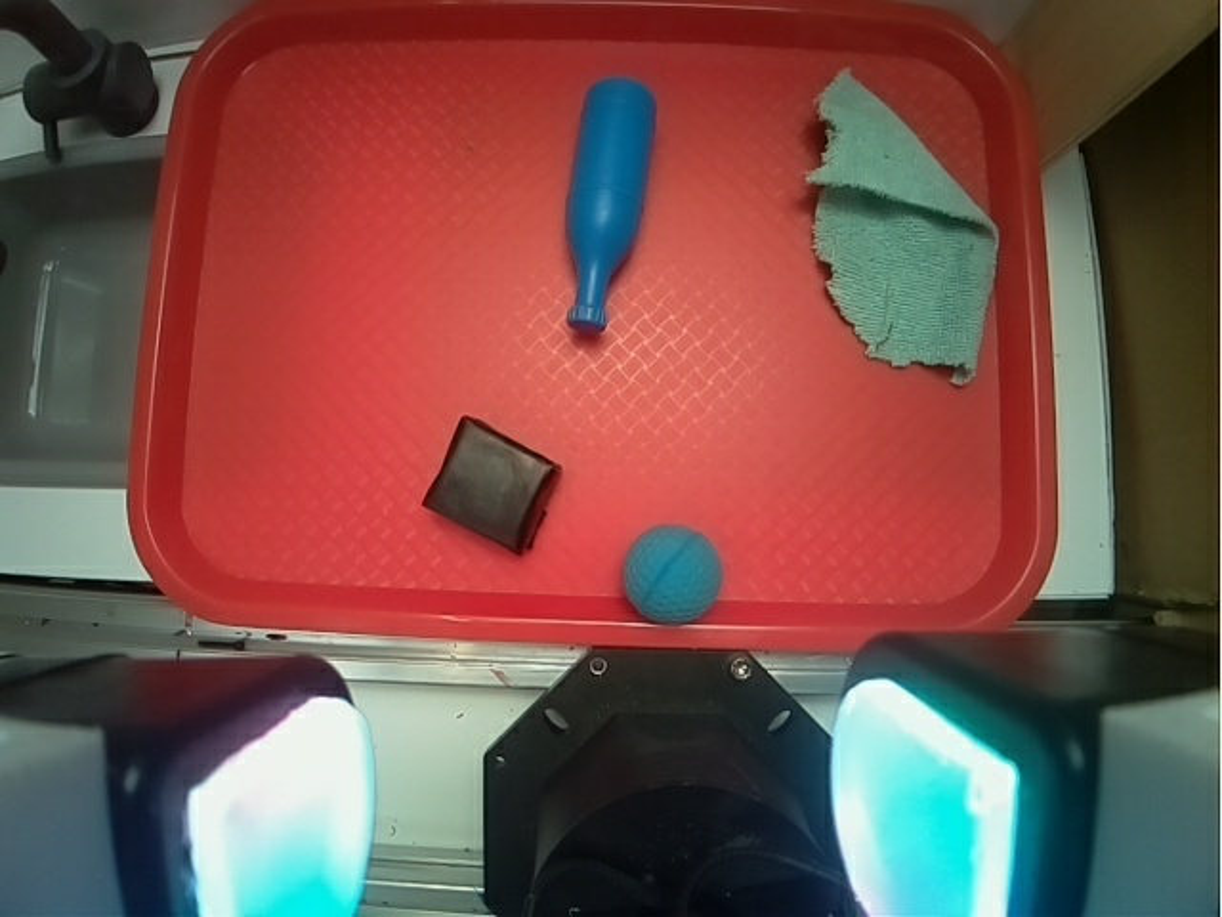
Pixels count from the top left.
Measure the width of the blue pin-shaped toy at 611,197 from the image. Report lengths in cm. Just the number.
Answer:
3
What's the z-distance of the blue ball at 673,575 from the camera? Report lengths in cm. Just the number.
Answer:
25
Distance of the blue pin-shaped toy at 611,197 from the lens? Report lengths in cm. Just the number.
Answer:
27
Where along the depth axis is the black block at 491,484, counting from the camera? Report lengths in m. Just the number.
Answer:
0.26
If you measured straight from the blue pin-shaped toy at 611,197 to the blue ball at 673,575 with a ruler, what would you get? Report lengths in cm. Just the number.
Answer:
16
